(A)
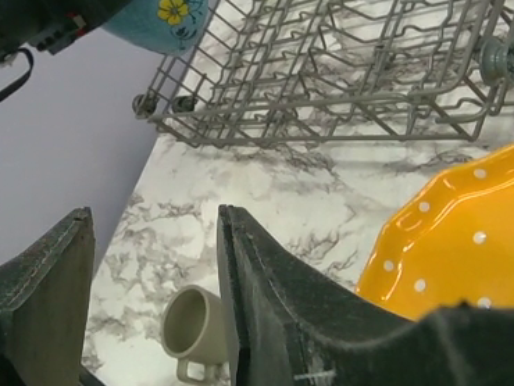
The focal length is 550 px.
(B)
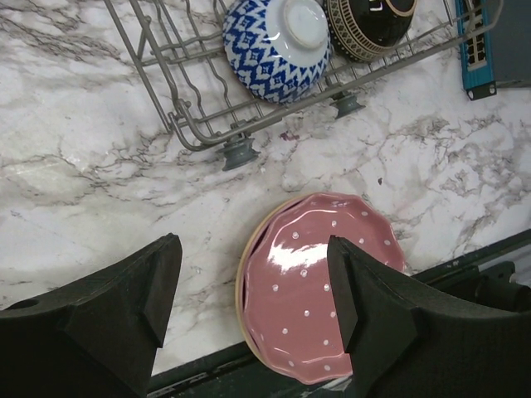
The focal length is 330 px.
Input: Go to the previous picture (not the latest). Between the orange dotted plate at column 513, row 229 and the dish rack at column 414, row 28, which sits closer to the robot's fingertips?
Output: the orange dotted plate
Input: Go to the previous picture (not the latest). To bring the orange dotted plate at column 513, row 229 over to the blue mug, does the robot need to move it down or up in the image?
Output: up
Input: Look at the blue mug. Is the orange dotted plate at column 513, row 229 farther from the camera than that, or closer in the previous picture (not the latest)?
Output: closer
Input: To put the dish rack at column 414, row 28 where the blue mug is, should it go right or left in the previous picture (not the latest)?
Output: left
